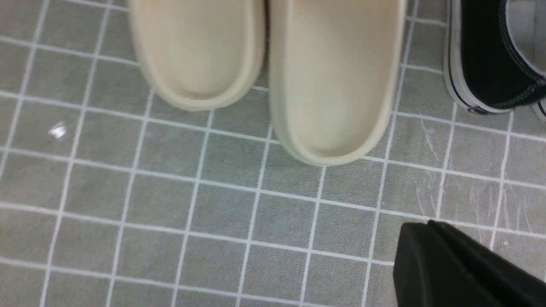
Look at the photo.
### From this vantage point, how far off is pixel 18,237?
roughly 28.4 cm

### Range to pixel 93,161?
roughly 29.1 cm

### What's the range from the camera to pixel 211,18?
roughly 28.9 cm

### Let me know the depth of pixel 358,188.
roughly 30.4 cm

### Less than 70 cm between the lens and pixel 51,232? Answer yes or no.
yes

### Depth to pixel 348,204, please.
roughly 30.2 cm

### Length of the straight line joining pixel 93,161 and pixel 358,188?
roughly 20.4 cm

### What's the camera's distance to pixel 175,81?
roughly 27.8 cm

